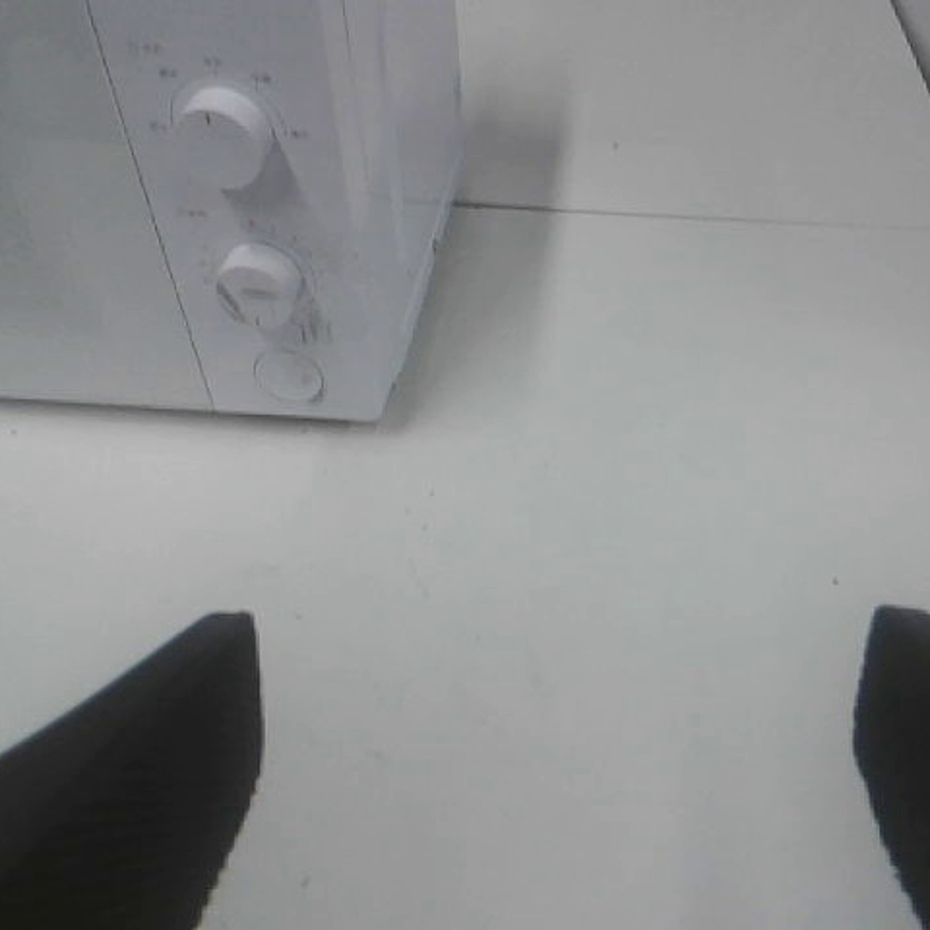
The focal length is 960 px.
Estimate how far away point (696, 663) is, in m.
0.446
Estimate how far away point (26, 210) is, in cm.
45.1
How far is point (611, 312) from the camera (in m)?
0.634
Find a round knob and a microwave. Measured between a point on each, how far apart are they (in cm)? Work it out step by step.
Round knob: at (225, 136), depth ≈ 39.6 cm
Microwave: at (196, 192), depth ≈ 43.5 cm
Offset across the image ≈ 3.0 cm
Depth offset = 43.5 - 39.6 = 3.9 cm
Total distance = √(offset across the image² + depth offset²) = √(3.0² + 3.9²) = 4.9 cm
